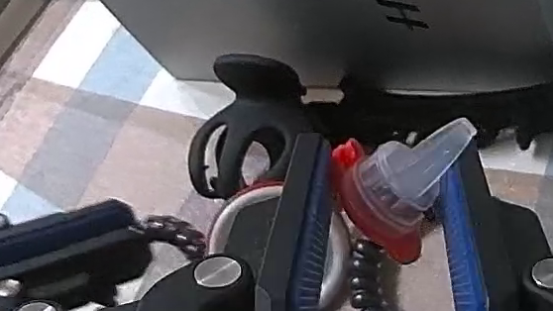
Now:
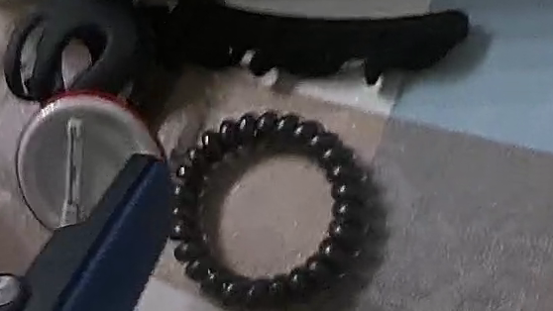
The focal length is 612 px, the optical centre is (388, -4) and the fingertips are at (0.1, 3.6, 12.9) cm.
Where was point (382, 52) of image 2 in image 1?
[532, 119]
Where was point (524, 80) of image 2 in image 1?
out of view
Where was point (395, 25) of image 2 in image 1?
[542, 91]
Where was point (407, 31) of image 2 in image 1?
out of view
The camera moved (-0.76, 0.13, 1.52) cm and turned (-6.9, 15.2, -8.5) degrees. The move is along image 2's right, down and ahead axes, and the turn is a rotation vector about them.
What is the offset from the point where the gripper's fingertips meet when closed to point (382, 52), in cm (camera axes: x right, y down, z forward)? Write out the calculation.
In image 1: (532, 119)
Lens distortion: too large to triangulate
Depth ~ 16.0 cm
Right of the camera = (x - centre x) * depth / focal length = (382 - 388) * 16.0 / 612 = -0.2 cm
Down from the camera = (y - centre y) * depth / focal length = (52 - (-4)) * 16.0 / 612 = 1.5 cm
Offset = (right, down, depth) - fingertips = (-0.2, 1.5, 16.0) - (0.1, 3.6, 12.9) = (-0.3, -2.1, 3.1) cm
Between the fingers? no
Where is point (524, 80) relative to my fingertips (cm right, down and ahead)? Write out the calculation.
In image 1: out of view, so can't triangulate
Depth ~ 15.9 cm
Right of the camera = (x - centre x) * depth / focal length = (524 - 388) * 15.9 / 612 = 3.5 cm
Down from the camera = (y - centre y) * depth / focal length = (80 - (-4)) * 15.9 / 612 = 2.2 cm
Offset = (right, down, depth) - fingertips = (3.5, 2.2, 15.9) - (0.1, 3.6, 12.9) = (3.4, -1.4, 3.0) cm
Between the fingers? no
